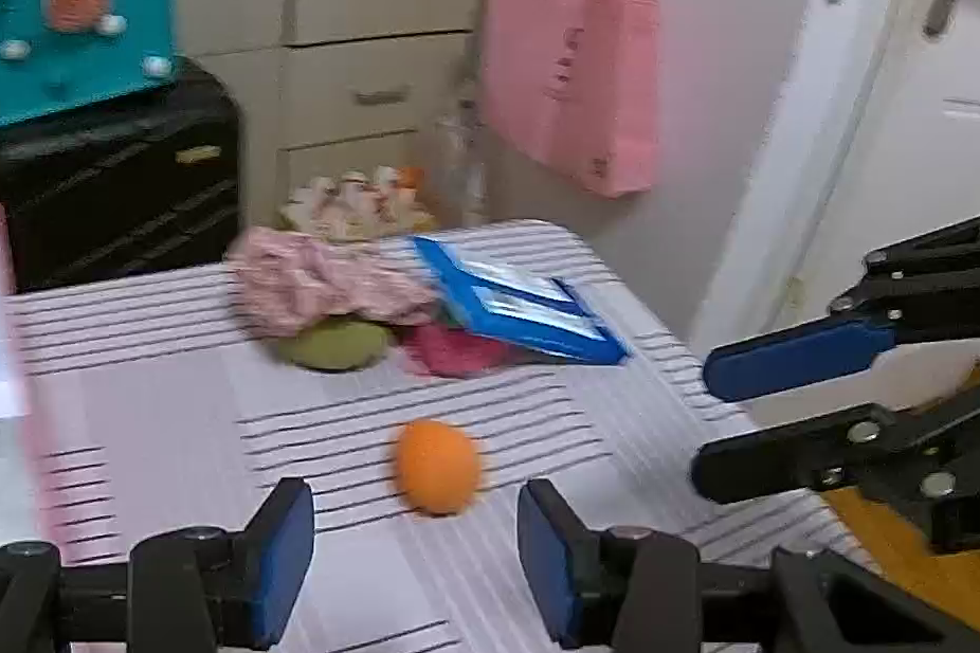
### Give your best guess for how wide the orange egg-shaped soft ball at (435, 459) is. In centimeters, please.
4.0

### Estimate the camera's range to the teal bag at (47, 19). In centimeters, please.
79.3

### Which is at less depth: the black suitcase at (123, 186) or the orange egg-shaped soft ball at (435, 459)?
orange egg-shaped soft ball

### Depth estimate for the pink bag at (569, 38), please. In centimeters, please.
101.4

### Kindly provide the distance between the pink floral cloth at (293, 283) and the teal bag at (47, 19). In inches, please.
24.6

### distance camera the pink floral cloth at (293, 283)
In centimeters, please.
38.8

